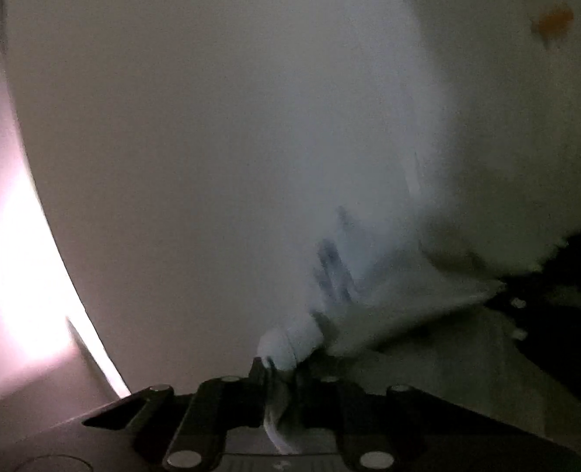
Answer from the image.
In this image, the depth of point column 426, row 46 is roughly 348 millimeters.
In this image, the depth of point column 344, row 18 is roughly 387 millimeters.
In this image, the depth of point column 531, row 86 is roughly 267 millimeters.
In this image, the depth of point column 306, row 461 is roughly 54 millimeters.
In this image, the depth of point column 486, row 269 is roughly 388 millimeters.
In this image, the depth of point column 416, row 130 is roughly 408 millimeters.
